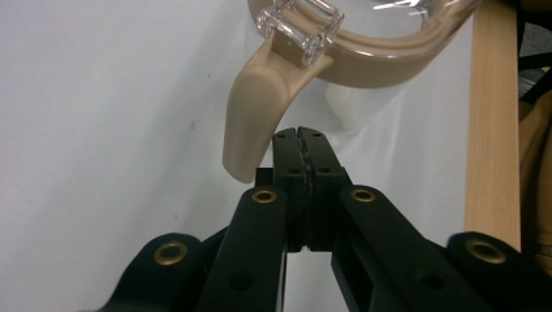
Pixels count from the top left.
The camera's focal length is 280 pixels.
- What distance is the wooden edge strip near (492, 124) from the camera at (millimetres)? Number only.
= 206
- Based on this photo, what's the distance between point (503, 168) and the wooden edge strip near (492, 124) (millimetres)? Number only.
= 35
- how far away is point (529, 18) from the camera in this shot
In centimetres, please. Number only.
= 26.3
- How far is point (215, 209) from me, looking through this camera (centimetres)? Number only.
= 15.1
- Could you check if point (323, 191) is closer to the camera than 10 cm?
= yes
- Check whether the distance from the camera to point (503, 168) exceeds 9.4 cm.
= yes
